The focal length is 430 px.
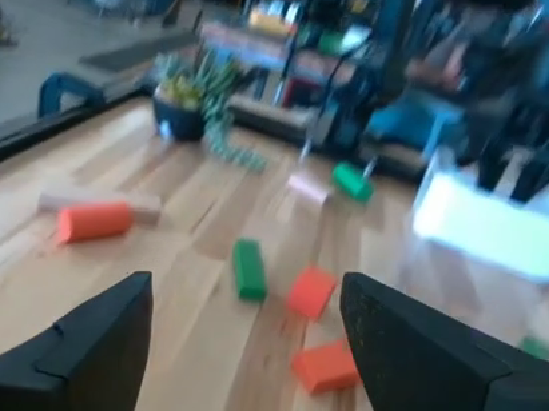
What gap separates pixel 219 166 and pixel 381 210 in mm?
237

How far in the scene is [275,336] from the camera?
13.94 inches

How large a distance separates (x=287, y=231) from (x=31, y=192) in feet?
0.93

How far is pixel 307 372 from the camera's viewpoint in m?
0.32

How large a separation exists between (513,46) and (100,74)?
3.77 meters

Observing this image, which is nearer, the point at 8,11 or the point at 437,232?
the point at 437,232

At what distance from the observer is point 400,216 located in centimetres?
63.8

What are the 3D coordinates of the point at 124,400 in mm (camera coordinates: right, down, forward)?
(-28, 37, 76)

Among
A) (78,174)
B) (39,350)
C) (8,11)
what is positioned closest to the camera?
(39,350)

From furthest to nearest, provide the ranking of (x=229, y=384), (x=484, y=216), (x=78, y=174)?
(x=484, y=216)
(x=78, y=174)
(x=229, y=384)

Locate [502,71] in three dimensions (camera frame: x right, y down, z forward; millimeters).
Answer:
(265, -157, 550)

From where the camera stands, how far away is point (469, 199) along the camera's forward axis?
0.56 m

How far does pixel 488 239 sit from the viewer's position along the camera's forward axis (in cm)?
57.8

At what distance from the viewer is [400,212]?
0.65 m

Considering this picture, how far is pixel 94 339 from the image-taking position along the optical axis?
0.214 feet

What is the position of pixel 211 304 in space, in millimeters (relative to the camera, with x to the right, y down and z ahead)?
(-54, 85, 363)

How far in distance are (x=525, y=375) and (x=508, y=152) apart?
1.879 feet

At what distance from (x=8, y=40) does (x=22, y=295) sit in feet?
14.70

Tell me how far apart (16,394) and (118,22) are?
19.619 feet

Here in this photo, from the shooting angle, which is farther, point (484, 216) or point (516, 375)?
point (484, 216)

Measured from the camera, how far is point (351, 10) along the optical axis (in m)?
1.89

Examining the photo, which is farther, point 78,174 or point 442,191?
point 442,191

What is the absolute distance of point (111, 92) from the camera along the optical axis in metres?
0.68
